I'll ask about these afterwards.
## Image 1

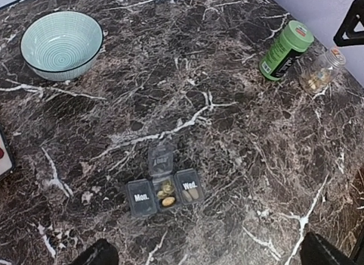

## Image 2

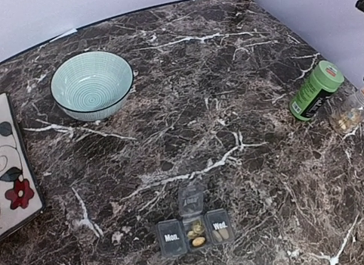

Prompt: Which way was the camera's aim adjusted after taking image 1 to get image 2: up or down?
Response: up

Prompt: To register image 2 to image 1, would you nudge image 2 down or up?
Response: up

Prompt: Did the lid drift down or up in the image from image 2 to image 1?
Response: up

